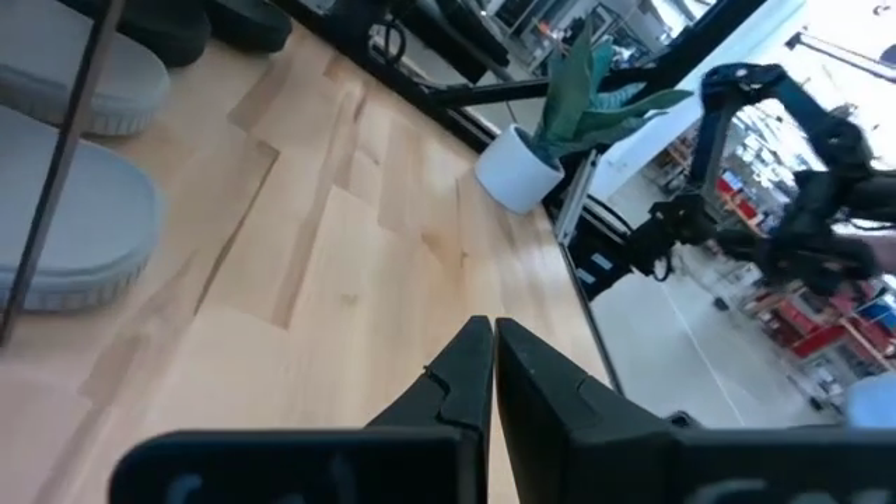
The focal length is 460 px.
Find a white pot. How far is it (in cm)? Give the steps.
Position in the image: (518, 179)
Opposite edges: (489, 145), (543, 197)
Size in pixels = √((543 − 489)² + (197 − 145)²) = 75 px
Real size ≈ 9.2 cm
Distance from the camera = focal length × real size / size in pixels = 460 × 9.2 / 75 = 56.4 cm
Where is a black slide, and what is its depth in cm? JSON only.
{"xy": [165, 23], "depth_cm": 29.9}
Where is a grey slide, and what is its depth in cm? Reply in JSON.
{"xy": [107, 221], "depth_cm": 17.7}
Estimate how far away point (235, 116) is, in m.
0.328
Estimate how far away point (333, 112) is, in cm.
43.4
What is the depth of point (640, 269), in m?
0.792
